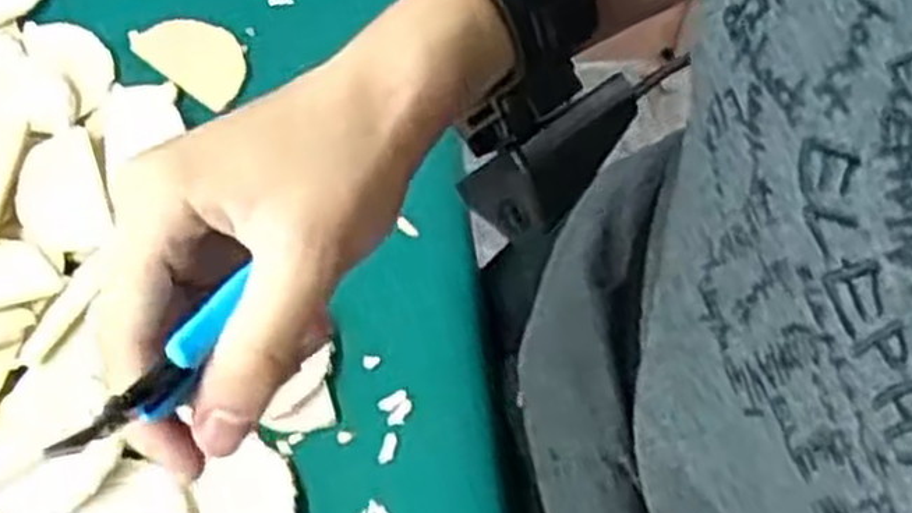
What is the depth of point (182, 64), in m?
0.605
